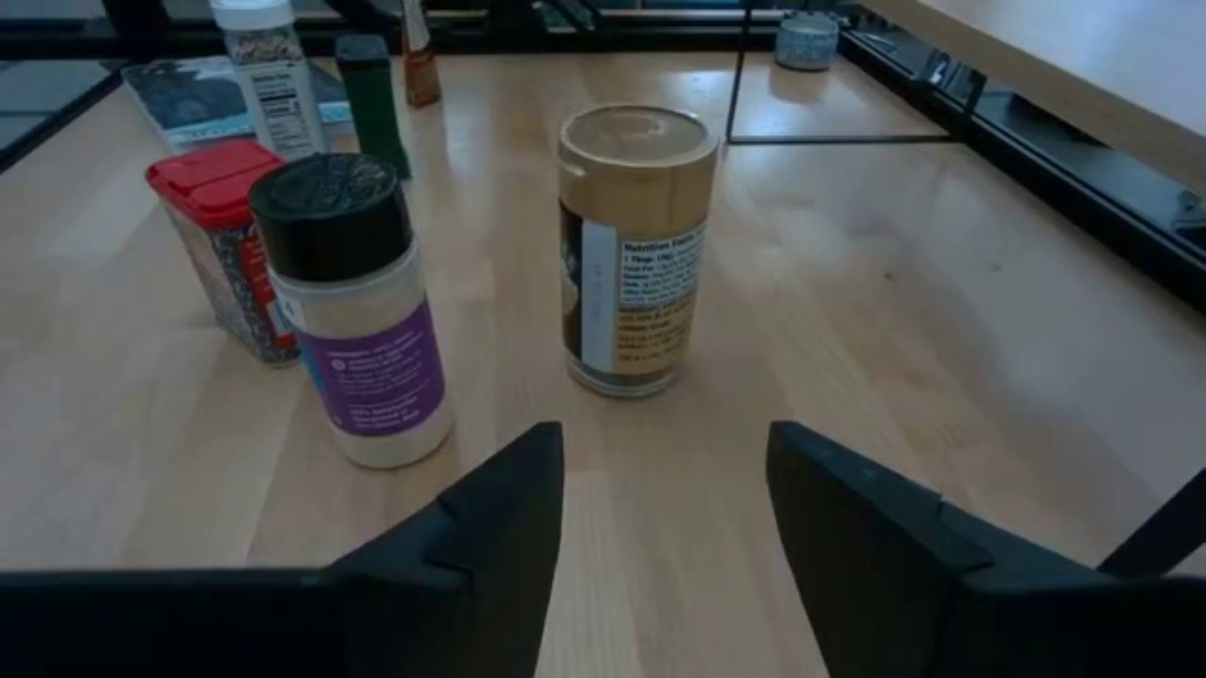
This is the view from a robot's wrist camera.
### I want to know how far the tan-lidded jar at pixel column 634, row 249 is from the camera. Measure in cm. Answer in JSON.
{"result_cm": 22.4}

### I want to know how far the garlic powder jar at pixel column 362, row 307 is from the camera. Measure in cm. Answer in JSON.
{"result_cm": 18.6}

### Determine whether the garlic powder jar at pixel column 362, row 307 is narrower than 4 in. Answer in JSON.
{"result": true}

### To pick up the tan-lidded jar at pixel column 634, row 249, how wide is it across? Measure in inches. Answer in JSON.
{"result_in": 2.2}

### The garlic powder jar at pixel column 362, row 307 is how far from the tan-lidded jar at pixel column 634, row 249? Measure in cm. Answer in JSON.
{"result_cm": 9.6}

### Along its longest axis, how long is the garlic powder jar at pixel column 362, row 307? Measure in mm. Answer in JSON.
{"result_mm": 115}

